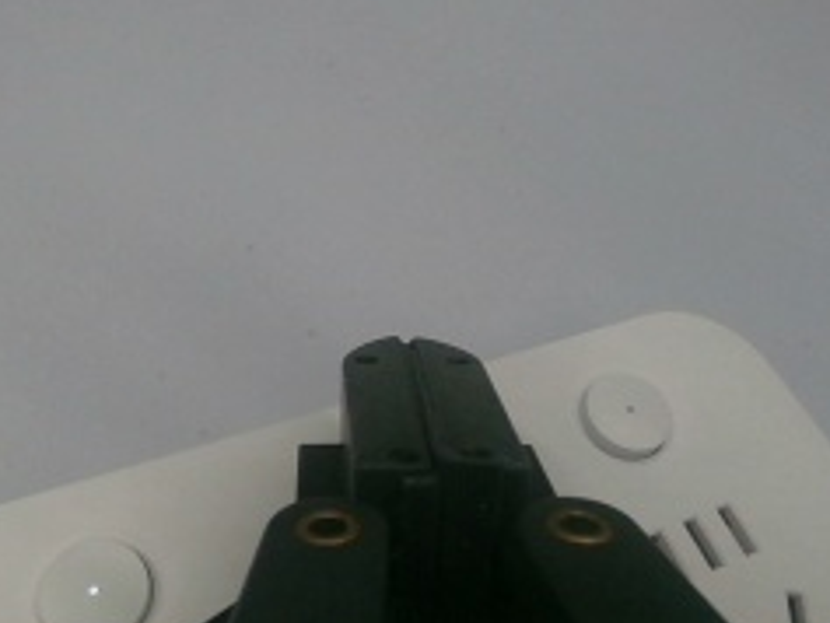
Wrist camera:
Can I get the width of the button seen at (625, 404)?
1.4 cm
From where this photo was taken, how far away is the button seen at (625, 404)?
12.1 cm
